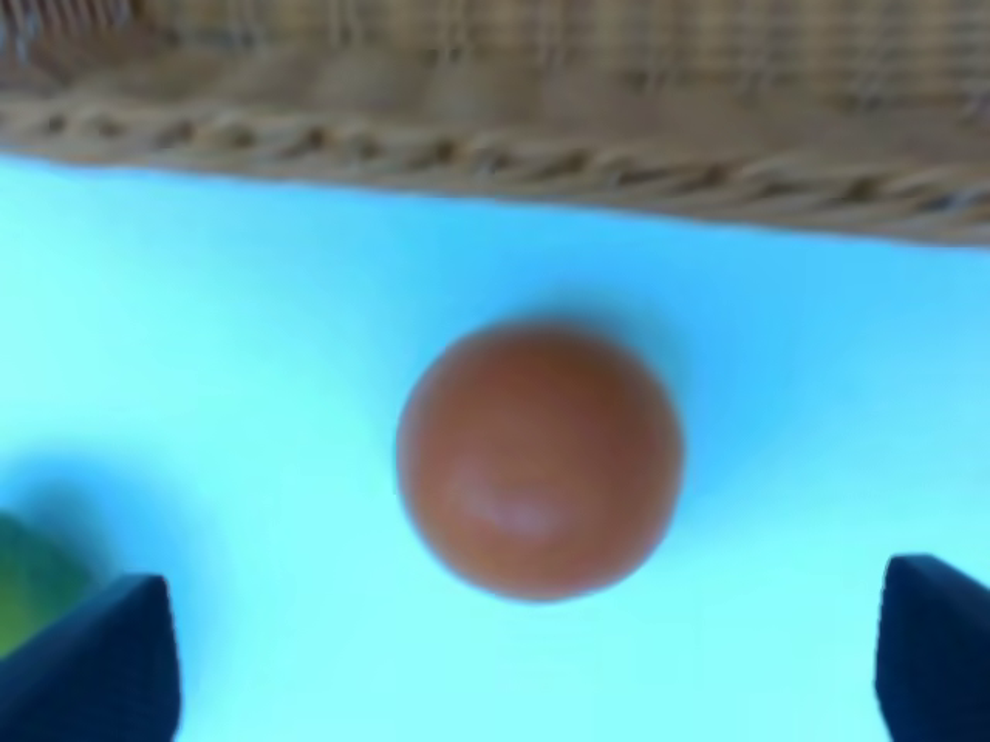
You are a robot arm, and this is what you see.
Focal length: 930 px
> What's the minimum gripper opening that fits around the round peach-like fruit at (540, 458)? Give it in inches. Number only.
2.5
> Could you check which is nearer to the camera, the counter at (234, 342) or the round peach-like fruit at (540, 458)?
round peach-like fruit
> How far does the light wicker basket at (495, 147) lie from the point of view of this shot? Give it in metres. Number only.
0.170
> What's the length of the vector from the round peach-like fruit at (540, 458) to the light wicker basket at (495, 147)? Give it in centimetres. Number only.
6.3
